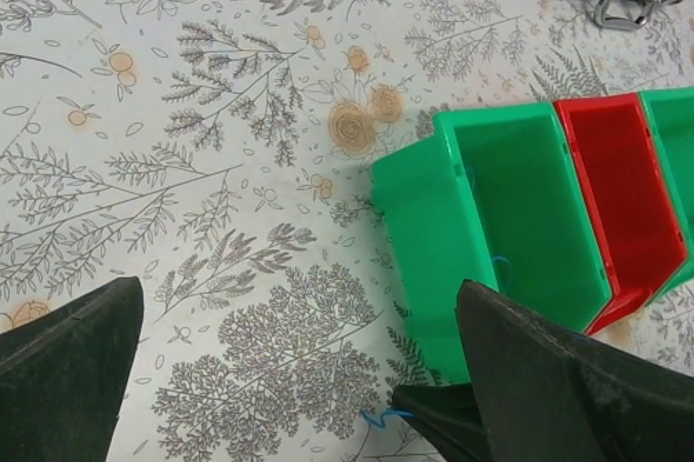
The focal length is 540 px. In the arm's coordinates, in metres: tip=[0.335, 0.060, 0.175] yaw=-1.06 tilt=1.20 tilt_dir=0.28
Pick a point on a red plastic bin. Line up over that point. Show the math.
Red plastic bin: pixel (639, 236)
Where the gripper would land: (148, 328)
Error right in the picture: about 0.387 m
Error up in the picture: about 0.087 m
Picture right, in the arm's axes = (cos(yaw), sin(yaw)) = (cos(-1.06), sin(-1.06)) = (0.489, -0.872)
Picture up, in the arm's axes = (-sin(yaw), cos(yaw)) = (0.872, 0.489)
Move = error right * picture right + error up * picture up = 0.387 * (0.489, -0.872) + 0.087 * (0.872, 0.489) = (0.265, -0.295) m
Goal = tip + move = (0.335, 0.060) + (0.265, -0.295) = (0.600, -0.235) m
Length of the move = sqrt(0.265^2 + (-0.295)^2) = 0.397 m
Already lined up (within 0.02 m)? 0.397 >= 0.02, so no
